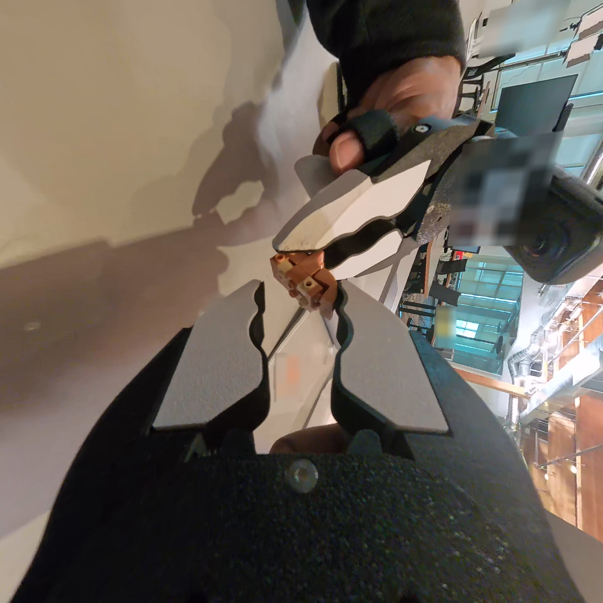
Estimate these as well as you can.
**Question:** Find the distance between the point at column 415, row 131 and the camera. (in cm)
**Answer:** roughly 12.3cm

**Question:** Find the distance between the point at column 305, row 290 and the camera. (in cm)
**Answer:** roughly 12.2cm

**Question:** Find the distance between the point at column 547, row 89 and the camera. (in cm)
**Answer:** roughly 364.1cm

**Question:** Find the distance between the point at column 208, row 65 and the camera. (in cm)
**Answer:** roughly 16.0cm

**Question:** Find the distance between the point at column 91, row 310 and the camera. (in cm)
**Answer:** roughly 13.3cm

